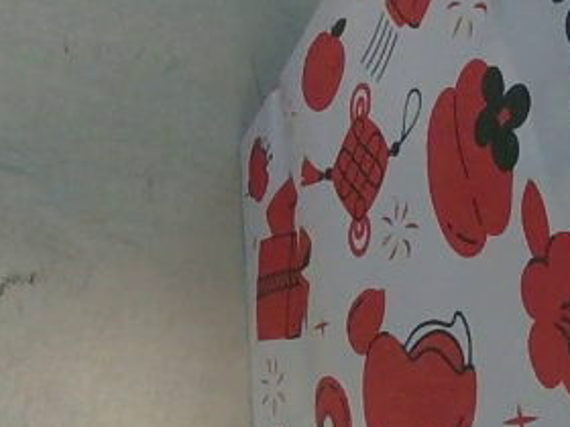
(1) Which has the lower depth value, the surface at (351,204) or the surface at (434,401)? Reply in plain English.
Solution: The surface at (434,401), I think.
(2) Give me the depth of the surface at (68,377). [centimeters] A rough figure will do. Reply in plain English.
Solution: 34 centimetres from the camera.
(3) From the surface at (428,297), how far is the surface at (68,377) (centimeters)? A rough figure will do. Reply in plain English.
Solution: 17 centimetres or so.
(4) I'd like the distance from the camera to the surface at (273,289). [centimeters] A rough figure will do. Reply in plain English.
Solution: It's about 36 centimetres away.
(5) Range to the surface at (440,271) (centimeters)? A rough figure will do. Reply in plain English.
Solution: The surface at (440,271) sits about 24 centimetres away.
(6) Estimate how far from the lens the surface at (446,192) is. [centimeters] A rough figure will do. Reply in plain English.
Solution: Its depth is about 24 centimetres.
